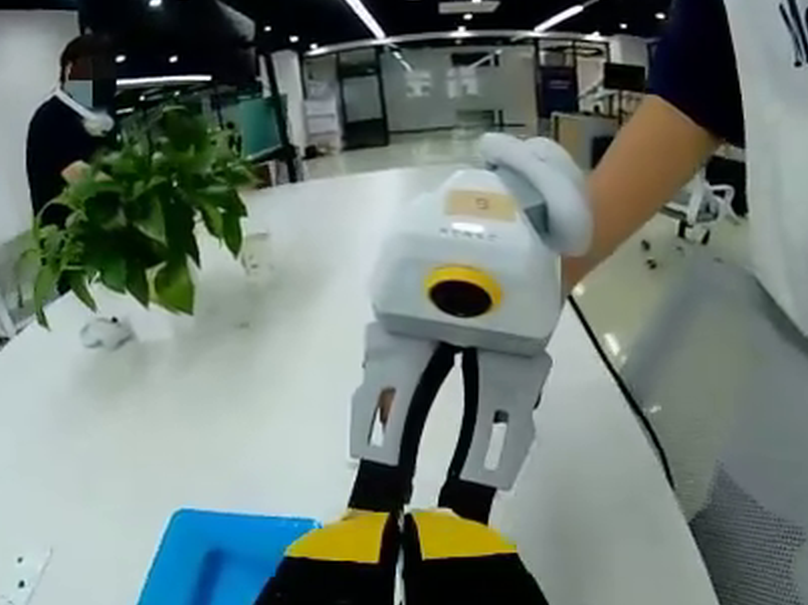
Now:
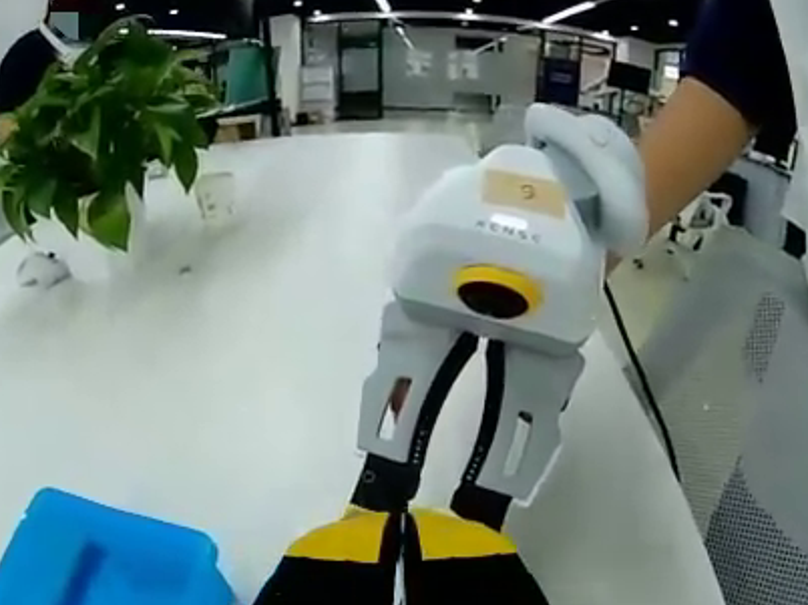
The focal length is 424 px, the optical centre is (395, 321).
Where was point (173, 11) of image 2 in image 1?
[173, 58]
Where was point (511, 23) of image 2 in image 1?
[504, 35]
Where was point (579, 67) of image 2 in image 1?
[576, 72]
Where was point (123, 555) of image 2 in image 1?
[241, 557]
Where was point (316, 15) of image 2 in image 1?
[313, 48]
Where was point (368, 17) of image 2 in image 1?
[364, 44]
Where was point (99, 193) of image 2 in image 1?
[163, 267]
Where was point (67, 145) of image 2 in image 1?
[131, 229]
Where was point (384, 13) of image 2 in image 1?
[379, 39]
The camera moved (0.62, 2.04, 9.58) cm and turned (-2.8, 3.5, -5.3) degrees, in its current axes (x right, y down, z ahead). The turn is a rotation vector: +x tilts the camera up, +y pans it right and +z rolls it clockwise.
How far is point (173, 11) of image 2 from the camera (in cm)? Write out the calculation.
Same point in image 1: (173, 58)
Lens distortion: too large to triangulate
Depth: about 371.7 cm
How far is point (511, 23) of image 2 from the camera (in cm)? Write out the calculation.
Same point in image 1: (504, 35)
Lens distortion: too large to triangulate
Depth: about 495.4 cm
